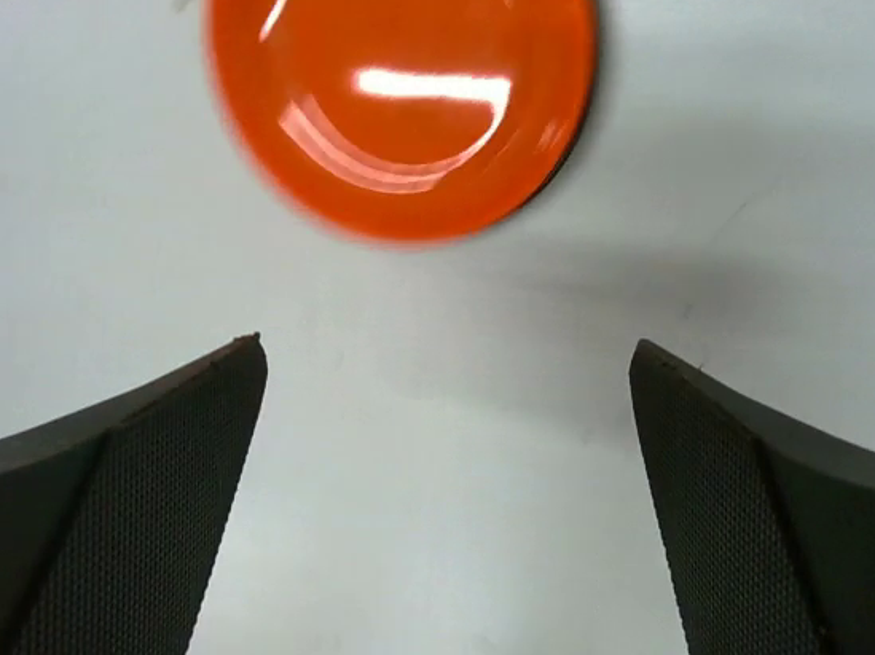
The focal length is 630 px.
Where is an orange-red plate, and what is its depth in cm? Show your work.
Location: (400, 58)
Opposite edges: (212, 66), (593, 66)
Apparent size = 593 - 212 = 381 px
Actual size ~ 15.5 cm
Distance = focal length * actual size / apparent size = 630 * 15.5 / 381 = 25.6 cm
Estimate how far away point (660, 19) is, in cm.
22.8
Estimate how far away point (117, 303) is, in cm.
35.4
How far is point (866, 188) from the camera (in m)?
0.228
